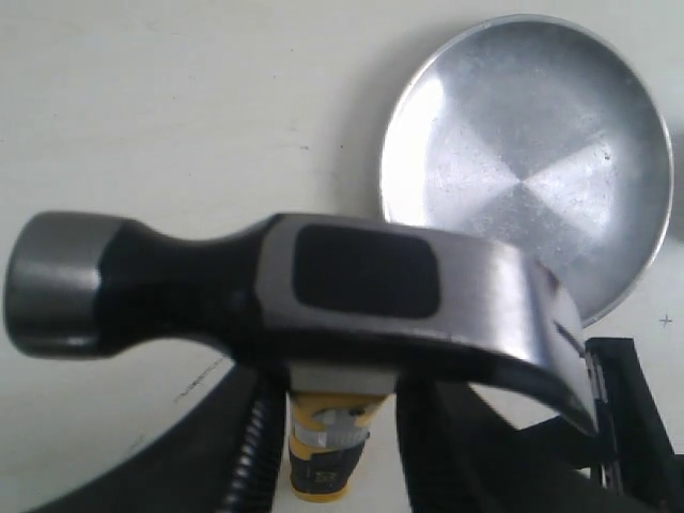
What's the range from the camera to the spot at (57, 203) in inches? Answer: 11.5 inches.
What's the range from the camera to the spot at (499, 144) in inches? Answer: 13.3 inches.
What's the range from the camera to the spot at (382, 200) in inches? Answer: 12.2 inches.
